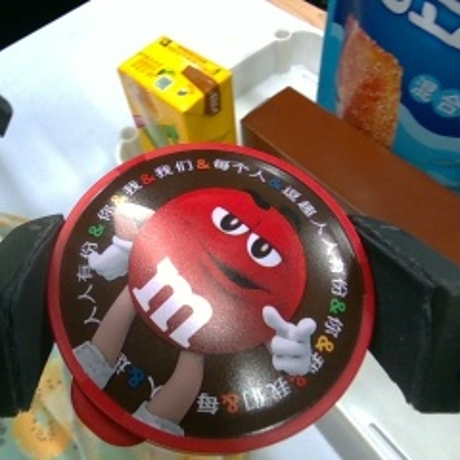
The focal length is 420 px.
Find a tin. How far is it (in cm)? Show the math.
Pixel: (209, 298)
Opposite edges: (48, 299), (372, 299)
Size in pixels = 372 - 48 = 324 px
Physical size ≈ 6.5 cm
Depth = focal length * physical size / size in pixels = 420 * 6.5 / 324 = 8.4 cm
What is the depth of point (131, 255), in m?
0.086
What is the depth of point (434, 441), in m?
0.222
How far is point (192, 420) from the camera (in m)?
0.074
